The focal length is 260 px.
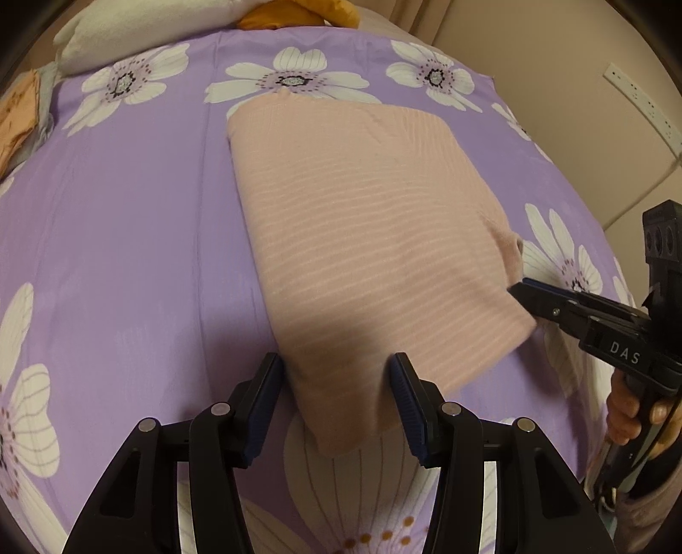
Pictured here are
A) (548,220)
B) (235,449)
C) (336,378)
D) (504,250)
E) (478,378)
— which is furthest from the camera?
(548,220)

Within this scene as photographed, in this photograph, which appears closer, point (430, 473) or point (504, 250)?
point (430, 473)

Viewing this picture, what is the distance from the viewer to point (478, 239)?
0.503 feet

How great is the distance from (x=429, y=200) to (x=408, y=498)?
0.557 ft

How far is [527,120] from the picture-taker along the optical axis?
662 millimetres

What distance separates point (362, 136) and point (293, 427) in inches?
7.66

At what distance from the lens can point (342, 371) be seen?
11.0 cm

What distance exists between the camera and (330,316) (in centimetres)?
11.4

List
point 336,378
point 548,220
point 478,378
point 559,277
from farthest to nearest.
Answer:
1. point 548,220
2. point 559,277
3. point 478,378
4. point 336,378

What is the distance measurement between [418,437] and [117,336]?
0.15m

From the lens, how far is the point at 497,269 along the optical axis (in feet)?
0.50

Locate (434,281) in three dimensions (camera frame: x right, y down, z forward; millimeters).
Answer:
(47, -5, 126)

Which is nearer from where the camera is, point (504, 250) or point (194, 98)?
point (504, 250)

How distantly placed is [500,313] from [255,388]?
0.14m

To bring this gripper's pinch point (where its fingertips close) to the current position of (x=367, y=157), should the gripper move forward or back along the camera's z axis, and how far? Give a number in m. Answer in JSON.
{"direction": "forward", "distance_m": 0.027}

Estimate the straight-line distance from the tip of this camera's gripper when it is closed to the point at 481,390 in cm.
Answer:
8.9

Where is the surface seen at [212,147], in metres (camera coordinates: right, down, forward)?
(-0.109, -0.124, 0.180)

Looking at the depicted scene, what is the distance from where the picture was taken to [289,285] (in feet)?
0.39

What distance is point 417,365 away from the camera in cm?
11.6

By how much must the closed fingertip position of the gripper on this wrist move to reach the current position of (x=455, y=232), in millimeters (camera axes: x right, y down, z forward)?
(68, -70, 11)

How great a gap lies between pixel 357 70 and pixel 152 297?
46.8 centimetres

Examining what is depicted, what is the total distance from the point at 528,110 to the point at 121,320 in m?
1.24

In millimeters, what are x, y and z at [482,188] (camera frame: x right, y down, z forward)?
(120, -88, 186)

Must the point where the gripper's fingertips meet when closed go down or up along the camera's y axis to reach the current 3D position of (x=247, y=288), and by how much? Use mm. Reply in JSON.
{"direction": "up", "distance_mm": 37}

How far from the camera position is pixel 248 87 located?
0.25 meters

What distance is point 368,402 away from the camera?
0.11m

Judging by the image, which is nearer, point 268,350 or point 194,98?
point 268,350
